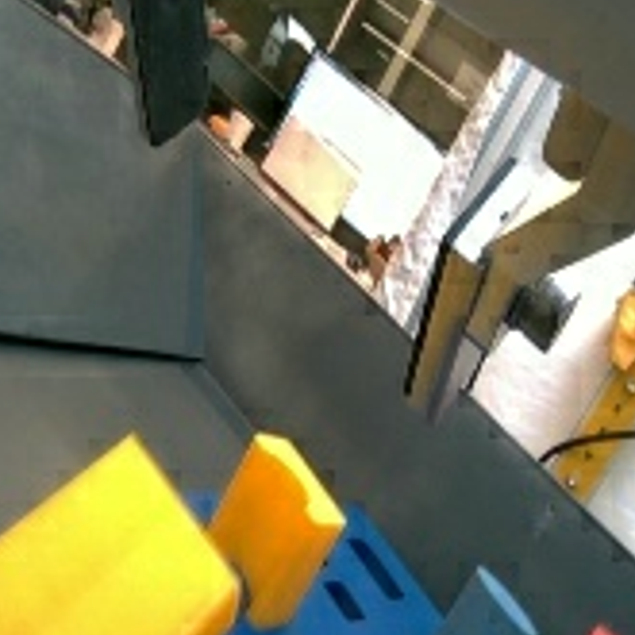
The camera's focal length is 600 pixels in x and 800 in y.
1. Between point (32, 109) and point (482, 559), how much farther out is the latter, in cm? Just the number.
7.2
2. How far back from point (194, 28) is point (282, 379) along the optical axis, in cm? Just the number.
45.2
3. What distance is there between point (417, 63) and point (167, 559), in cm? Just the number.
527.0
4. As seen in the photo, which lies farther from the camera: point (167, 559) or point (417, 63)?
point (417, 63)
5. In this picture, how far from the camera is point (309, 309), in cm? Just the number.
60.7
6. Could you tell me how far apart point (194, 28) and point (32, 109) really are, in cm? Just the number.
36.0
